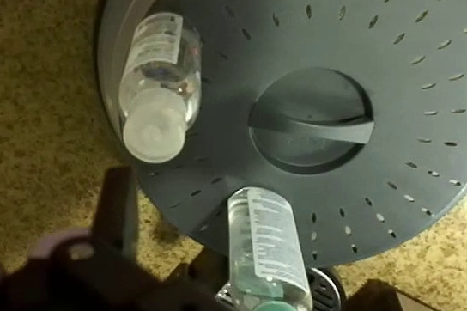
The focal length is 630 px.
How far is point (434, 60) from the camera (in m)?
0.32
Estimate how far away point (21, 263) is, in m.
0.50
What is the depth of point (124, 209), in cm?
13.3
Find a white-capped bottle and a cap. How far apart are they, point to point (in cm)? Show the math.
White-capped bottle: at (161, 75), depth ~ 25.6 cm
Cap: at (154, 128), depth ~ 24.0 cm
Difference across the image ~ 2.2 cm
Depth difference = 25.6 - 24.0 = 1.6 cm
Straight-line distance = sqrt(difference across the image**2 + depth difference**2) = sqrt(2.2**2 + 1.6**2) = 2.7 cm
